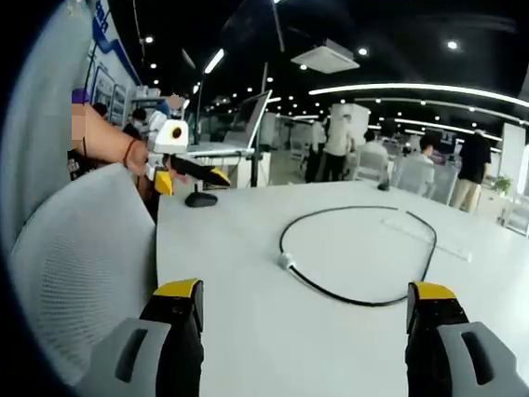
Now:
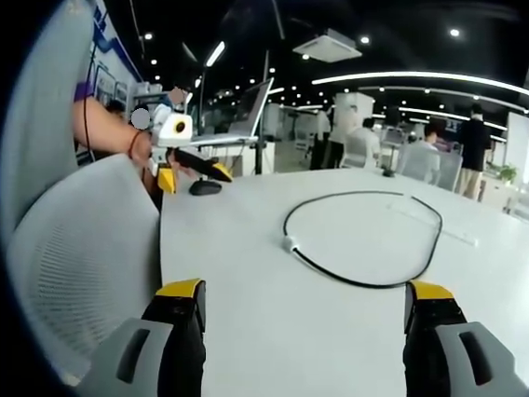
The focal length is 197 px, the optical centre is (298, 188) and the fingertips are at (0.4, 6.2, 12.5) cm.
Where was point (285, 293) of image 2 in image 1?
[281, 311]
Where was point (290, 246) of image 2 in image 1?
[287, 264]
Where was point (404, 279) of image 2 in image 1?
[399, 296]
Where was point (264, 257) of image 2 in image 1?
[259, 273]
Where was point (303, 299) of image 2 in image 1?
[299, 317]
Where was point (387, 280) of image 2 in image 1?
[382, 297]
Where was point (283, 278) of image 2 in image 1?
[279, 294]
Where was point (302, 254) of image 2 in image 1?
[298, 272]
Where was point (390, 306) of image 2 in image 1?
[384, 322]
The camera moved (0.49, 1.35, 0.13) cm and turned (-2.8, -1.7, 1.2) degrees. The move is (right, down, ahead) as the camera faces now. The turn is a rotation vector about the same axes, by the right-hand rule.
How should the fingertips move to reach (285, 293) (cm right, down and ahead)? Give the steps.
Match in image 1: (281, 311)
Lens distortion: too large to triangulate
Depth: about 22.1 cm
Right of the camera: about -1.7 cm
Down from the camera: about 13.0 cm
From the fingertips = (right, down, depth) - fingertips = (-1.7, 13.0, 22.1) - (0.4, 6.2, 12.5) = (-2.1, 6.8, 9.6) cm
Between the fingers? no
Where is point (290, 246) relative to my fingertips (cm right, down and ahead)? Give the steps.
Match in image 1: (287, 264)
Lens distortion: small
Corrected for the turn = (287, 264) rotated by (2.8, 1.7, -1.2) degrees = (294, 253)
Disparity in y = 253 - 246 = 7 px, too small to triangulate
Depth: about 30.9 cm
Right of the camera: about -1.3 cm
Down from the camera: about 9.3 cm
From the fingertips = (right, down, depth) - fingertips = (-1.3, 9.3, 30.9) - (0.4, 6.2, 12.5) = (-1.7, 3.1, 18.4) cm
Between the fingers? no
